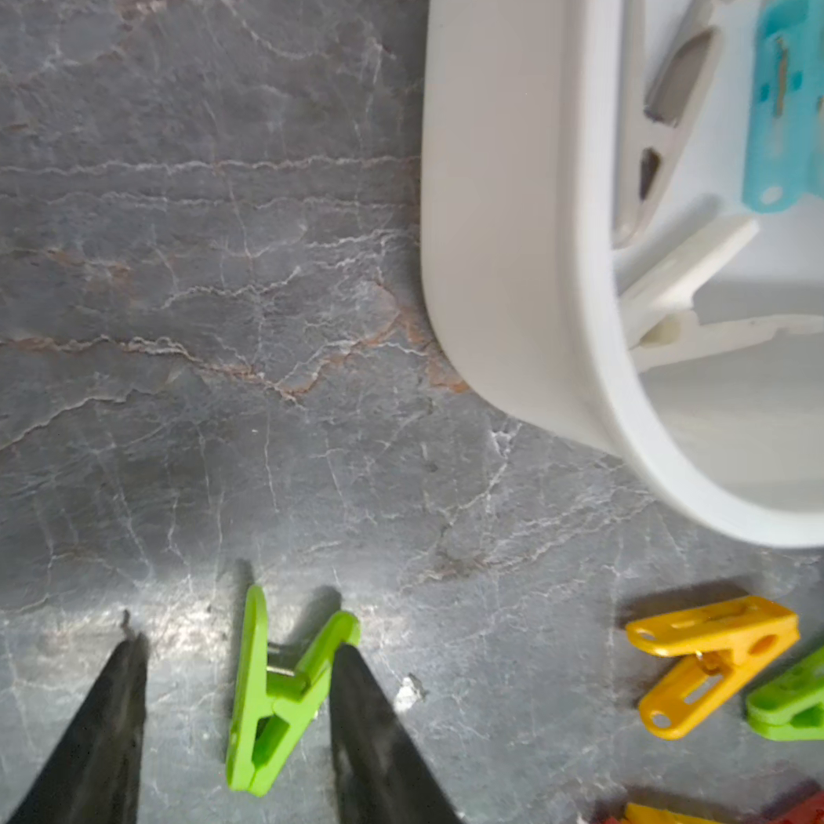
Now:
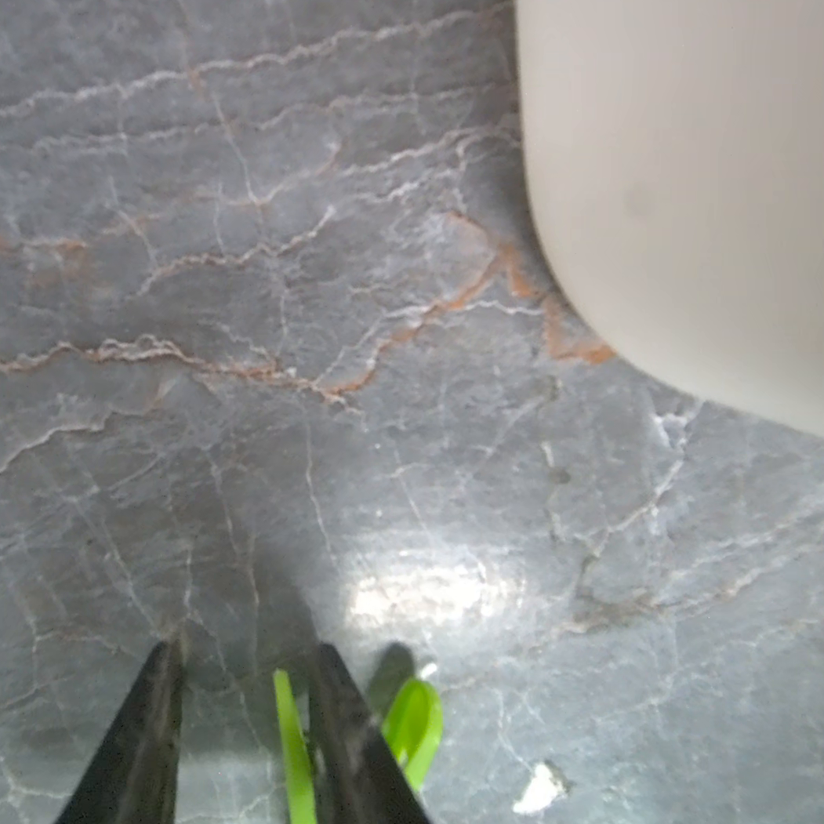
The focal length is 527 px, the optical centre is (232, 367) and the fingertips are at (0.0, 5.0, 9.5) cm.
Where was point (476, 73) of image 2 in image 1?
[395, 195]
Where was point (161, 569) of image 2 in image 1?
[154, 510]
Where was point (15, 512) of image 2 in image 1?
[50, 457]
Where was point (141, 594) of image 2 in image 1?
[136, 528]
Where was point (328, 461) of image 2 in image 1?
[280, 441]
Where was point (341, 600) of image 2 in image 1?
[280, 543]
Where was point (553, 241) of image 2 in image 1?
[433, 309]
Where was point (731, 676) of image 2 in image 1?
[531, 617]
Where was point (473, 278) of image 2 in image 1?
[385, 326]
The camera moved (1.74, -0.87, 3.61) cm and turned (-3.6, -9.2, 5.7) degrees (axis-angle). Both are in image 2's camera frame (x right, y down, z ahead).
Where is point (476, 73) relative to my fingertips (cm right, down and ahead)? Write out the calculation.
In image 1: (395, 195)
Lens distortion: small
Without the rotation = (395, 195) rotated by (3.6, 9.2, -5.7) degrees = (477, 124)
Disparity in y = 124 − 73 = 51 px
Pixels from centre = 124 − 367 = -243 px
Depth = (focal length × move down − pixels from centre × move ahead) / disparity = (527 × (-0.87) − (-243) × 3.61) / 51 = (-458.49 − (-877.23)) / 51 = 418.74 / 51 = 8.2 cm
Right of the camera ≈ 3.8 cm
Down from the camera ≈ -4.3 cm
Offset = (right, down, depth) − fingertips = (3.8, -4.3, 8.2) − (0.0, 5.0, 9.5) = (3.8, -9.3, -1.3) cm
Between the fingers? no
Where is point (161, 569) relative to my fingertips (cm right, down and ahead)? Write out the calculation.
In image 1: (154, 510)
Lens distortion: small
Without the rotation = (154, 510) rotated by (3.6, 9.2, -5.7) degrees = (252, 477)
Disparity in y = 477 − 569 = -92 px
Pixels from centre = 477 − 367 = 110 px
Depth = (focal length × move down − pixels from centre × move ahead) / disparity = (527 × (-0.87) − 110 × 3.61) / (-92) = (-458.49 − 397.1) / (-92) = -855.59 / (-92) = 9.3 cm
Right of the camera ≈ -1.2 cm
Down from the camera ≈ 3.3 cm
Offset = (right, down, depth) − fingertips = (-1.2, 3.3, 9.3) − (0.0, 5.0, 9.5) = (-1.2, -1.7, -0.2) cm
Between the fingers? maybe
